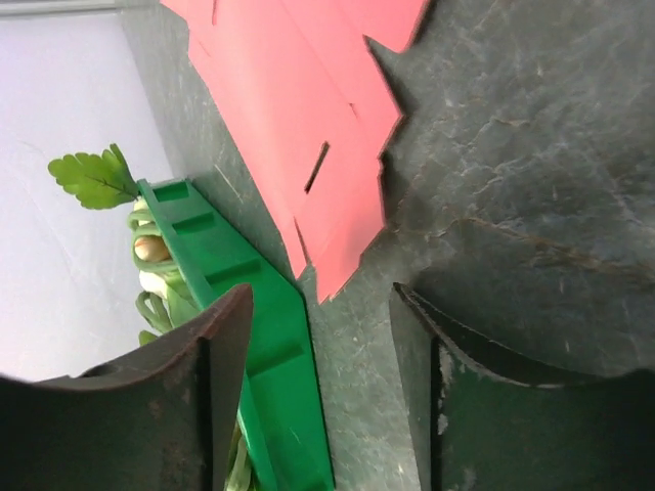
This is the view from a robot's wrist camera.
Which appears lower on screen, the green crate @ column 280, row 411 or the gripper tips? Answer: the green crate @ column 280, row 411
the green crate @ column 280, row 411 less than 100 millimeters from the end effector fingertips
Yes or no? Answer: no
